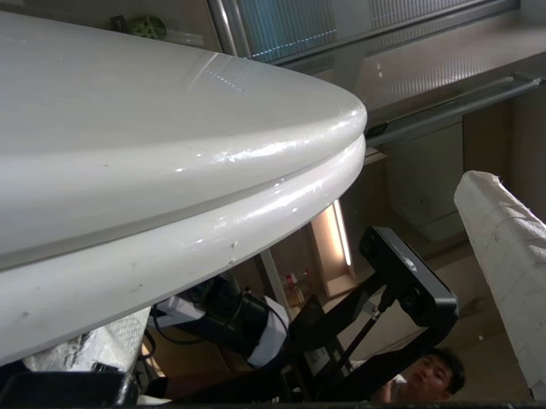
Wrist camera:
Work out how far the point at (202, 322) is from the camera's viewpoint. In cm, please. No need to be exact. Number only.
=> 64
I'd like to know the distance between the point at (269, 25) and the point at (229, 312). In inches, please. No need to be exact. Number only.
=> 51
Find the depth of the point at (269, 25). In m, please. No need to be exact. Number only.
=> 1.55
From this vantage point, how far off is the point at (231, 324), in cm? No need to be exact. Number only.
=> 65
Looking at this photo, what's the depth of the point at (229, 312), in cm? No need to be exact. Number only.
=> 65
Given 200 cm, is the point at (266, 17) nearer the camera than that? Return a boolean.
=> true
